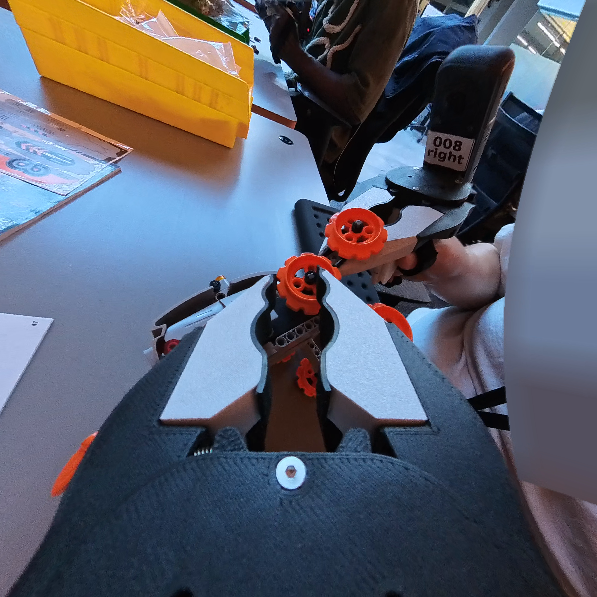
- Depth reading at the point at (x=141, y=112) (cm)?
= 39
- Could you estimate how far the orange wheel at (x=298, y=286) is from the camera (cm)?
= 15
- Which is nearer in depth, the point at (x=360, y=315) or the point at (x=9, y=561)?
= point at (x=360, y=315)
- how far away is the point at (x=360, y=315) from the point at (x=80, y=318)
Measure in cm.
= 22
